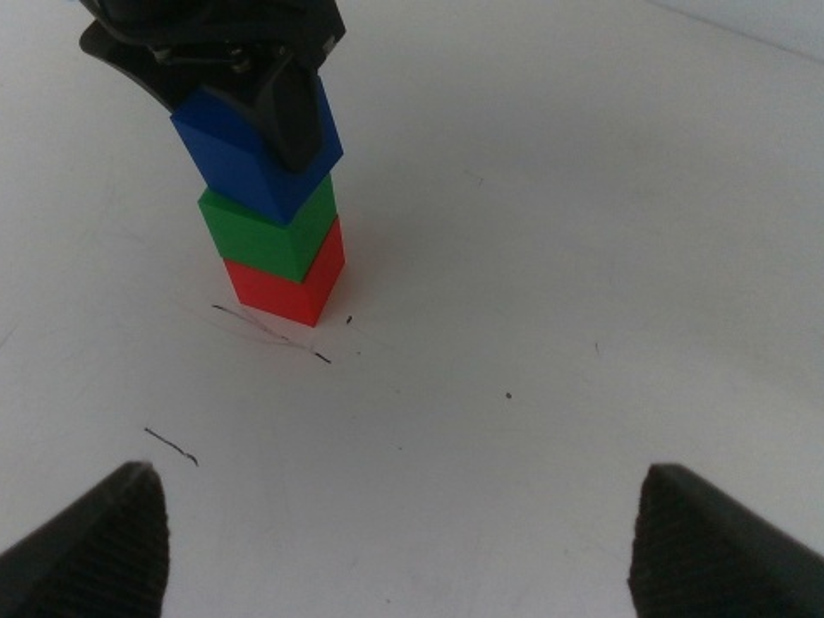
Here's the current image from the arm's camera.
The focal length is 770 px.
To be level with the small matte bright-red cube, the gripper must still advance 318 millimetres.
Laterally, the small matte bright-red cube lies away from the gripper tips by 55 millimetres to the left.
